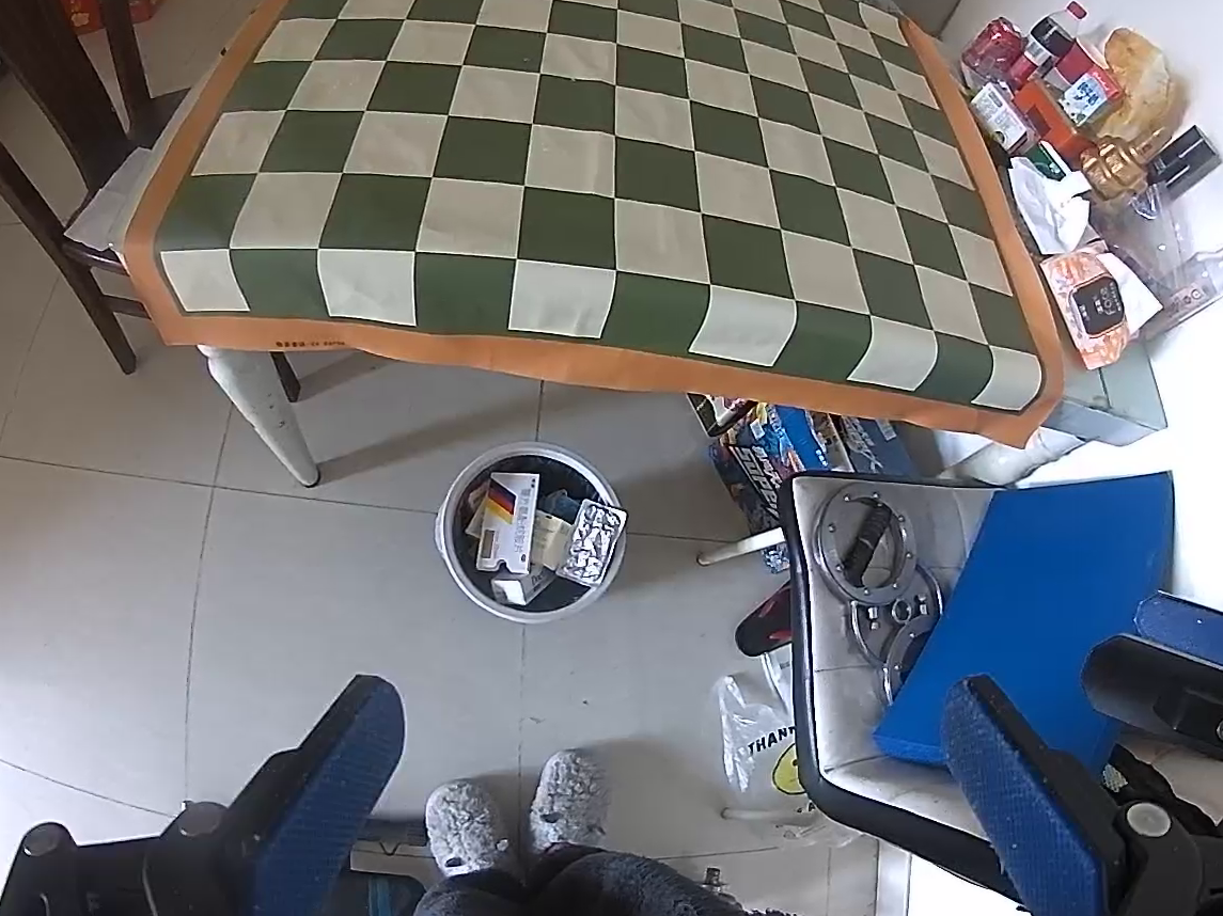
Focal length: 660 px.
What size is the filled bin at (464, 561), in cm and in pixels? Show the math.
Actual size ≈ 25.6 cm
Edges: (455, 582), (608, 482)
Size in pixels = sqrt((608 - 455)^2 + (582 - 482)^2) = 183 px
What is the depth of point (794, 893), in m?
1.084
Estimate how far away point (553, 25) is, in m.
0.555
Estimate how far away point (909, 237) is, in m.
0.606
